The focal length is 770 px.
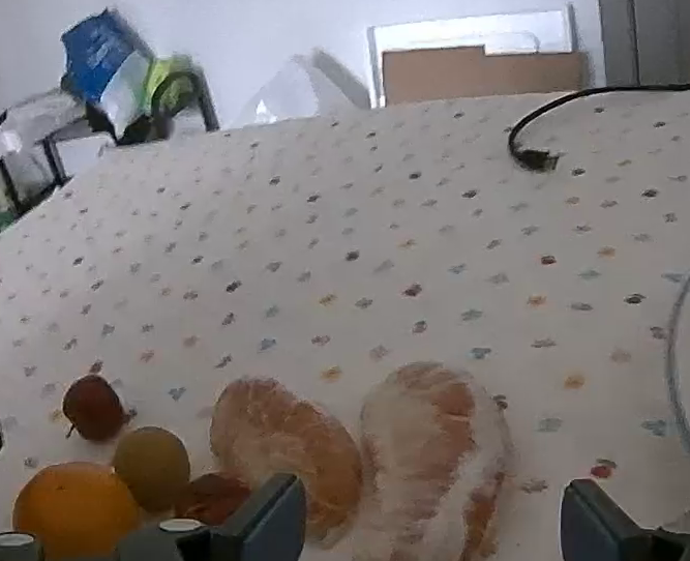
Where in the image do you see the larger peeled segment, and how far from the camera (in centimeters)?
[435, 496], 19.3 centimeters

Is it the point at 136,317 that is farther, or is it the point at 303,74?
the point at 303,74

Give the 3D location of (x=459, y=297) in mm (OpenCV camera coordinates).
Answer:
(44, 6, 295)

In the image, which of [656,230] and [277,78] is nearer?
[656,230]

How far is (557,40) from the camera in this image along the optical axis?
152.7cm

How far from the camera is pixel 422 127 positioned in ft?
1.529

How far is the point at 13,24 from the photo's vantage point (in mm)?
1959

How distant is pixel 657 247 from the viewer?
29.2cm

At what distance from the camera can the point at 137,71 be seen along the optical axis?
180.0 cm

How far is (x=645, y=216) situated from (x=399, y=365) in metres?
0.132

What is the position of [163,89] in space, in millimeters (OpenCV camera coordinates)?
(-427, -443, 1739)

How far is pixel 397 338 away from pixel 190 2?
1.697m

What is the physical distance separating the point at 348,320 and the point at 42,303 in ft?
0.598

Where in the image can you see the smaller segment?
[283,455]

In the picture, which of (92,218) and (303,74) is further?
(303,74)

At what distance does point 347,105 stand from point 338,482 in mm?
1503

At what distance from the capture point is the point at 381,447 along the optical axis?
221mm

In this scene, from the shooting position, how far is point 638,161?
0.360 meters

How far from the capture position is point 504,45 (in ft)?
5.149
